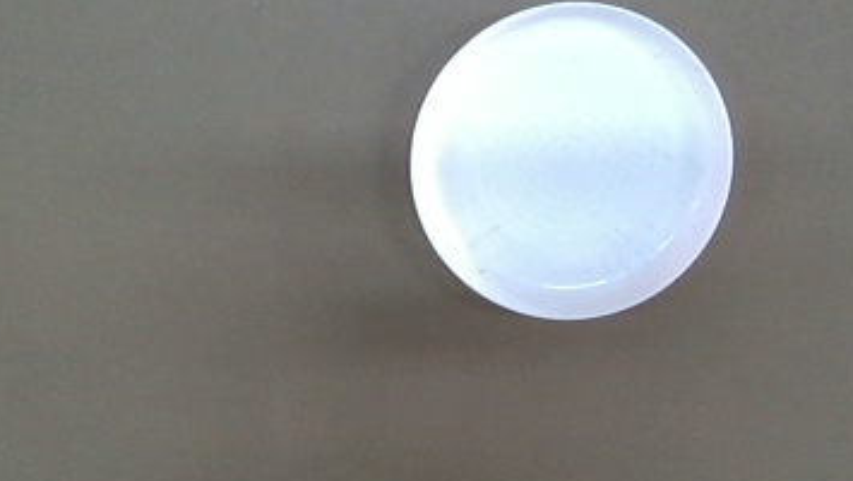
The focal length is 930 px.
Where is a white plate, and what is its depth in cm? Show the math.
Pixel: (573, 131)
Edge pixels: (412, 161), (731, 161)
Span in the image = 731 − 412 = 319 px
True span ≈ 18.4 cm
Depth = focal length × true span ÷ span in the image = 930 × 18.4 ÷ 319 = 53.6 cm
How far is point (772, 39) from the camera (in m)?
0.532
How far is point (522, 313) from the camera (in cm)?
55.8
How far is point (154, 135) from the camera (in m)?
0.549
